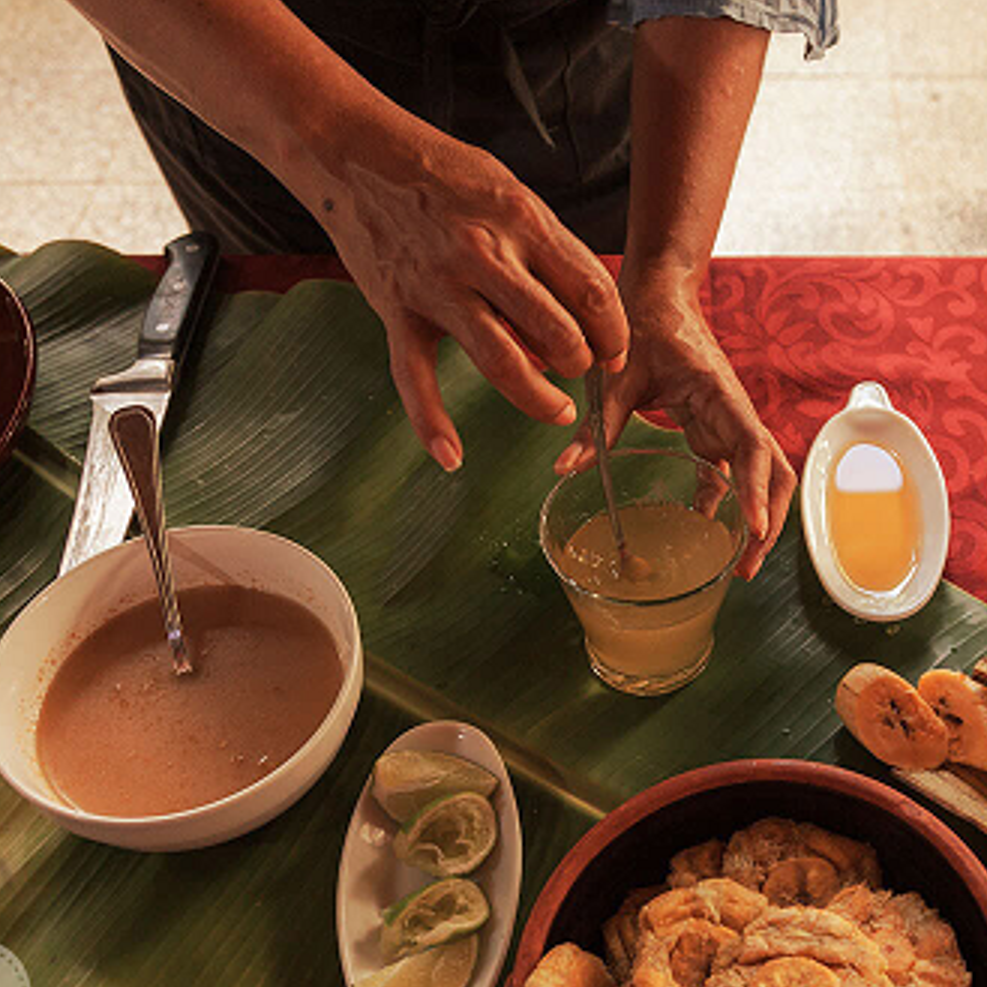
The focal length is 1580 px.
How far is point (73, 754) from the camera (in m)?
0.596
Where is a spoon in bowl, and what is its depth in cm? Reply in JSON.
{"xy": [151, 514], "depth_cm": 62.5}
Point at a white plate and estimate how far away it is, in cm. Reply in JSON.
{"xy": [400, 880], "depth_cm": 58.6}
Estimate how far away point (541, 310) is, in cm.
56.3
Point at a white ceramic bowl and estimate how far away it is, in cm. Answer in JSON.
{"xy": [136, 586], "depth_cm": 63.2}
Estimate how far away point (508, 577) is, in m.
0.682
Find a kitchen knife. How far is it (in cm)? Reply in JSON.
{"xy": [139, 391], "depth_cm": 73.3}
